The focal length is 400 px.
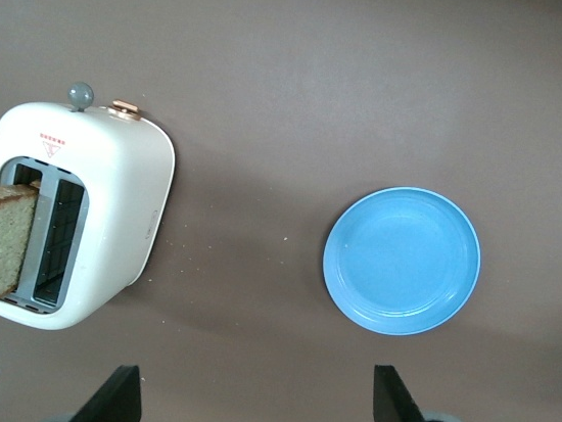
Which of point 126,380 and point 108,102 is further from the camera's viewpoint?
point 108,102

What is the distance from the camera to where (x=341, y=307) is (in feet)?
1.73

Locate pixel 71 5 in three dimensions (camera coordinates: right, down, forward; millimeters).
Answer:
(-260, -254, 496)

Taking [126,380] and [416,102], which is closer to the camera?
[126,380]

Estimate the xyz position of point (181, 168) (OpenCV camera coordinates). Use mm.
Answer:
(-131, -56, 524)

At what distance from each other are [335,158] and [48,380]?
0.55 m

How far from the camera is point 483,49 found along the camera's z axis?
0.48 meters

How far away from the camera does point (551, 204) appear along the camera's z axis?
1.661 ft

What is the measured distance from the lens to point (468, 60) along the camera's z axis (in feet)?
1.58

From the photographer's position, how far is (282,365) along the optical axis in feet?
1.86

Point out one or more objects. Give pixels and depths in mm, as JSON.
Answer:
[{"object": "white toaster", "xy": [118, 200], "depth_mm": 379}]

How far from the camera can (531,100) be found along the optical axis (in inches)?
19.12

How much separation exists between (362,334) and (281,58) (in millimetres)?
385

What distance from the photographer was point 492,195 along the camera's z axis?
508 millimetres

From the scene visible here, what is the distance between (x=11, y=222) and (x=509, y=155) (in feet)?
1.83

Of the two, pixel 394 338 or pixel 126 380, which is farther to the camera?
pixel 394 338

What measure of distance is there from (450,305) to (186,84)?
448mm

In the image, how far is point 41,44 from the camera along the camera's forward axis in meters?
0.51
